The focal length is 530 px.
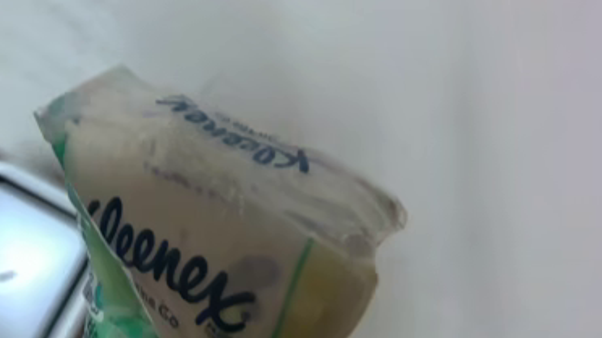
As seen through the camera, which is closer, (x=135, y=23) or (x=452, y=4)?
(x=452, y=4)

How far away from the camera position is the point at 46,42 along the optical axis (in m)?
0.26

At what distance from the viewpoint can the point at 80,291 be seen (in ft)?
0.79

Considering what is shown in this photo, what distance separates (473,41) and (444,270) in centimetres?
13.0

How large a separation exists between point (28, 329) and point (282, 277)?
0.693 feet

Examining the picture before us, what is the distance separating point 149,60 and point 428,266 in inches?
6.93

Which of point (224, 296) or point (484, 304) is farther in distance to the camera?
point (484, 304)

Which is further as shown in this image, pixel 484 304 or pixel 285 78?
pixel 484 304

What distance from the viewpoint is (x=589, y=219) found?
23.9cm

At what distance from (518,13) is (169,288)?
0.533 ft

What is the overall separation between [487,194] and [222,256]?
195 mm

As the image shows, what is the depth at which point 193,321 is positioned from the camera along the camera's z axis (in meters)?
0.07

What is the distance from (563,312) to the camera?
0.921 feet

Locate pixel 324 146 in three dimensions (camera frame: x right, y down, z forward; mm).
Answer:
(10, -10, 249)

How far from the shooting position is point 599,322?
0.28 meters

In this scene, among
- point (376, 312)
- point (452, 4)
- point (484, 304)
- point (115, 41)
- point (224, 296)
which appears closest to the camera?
point (224, 296)

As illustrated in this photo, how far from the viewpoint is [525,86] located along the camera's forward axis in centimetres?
20.6

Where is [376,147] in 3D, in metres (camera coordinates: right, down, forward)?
(0.032, -0.009, 0.242)

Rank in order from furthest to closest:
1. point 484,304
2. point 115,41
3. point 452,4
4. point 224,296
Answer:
point 484,304 → point 115,41 → point 452,4 → point 224,296

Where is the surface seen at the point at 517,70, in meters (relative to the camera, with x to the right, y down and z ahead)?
(0.076, -0.035, 0.203)

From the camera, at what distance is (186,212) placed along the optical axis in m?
0.08

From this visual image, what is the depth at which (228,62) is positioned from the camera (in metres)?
0.23
